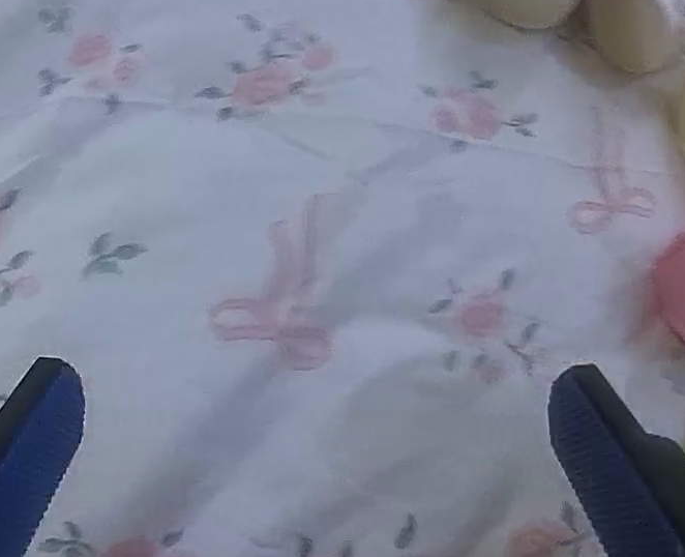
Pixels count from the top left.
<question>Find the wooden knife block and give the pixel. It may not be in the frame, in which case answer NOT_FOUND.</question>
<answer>NOT_FOUND</answer>
<question>Taking depth into account, what's the distance between the quilt seen at x=208, y=113 and the point at x=657, y=27? [inches]
It may not be in the frame, in which case answer NOT_FOUND.</question>
<answer>8.3 inches</answer>
<question>Length of the straight line joining the point at x=24, y=107 and the point at x=234, y=429? [inches]</question>
<answer>5.7 inches</answer>
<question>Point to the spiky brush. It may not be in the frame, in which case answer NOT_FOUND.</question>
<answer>NOT_FOUND</answer>
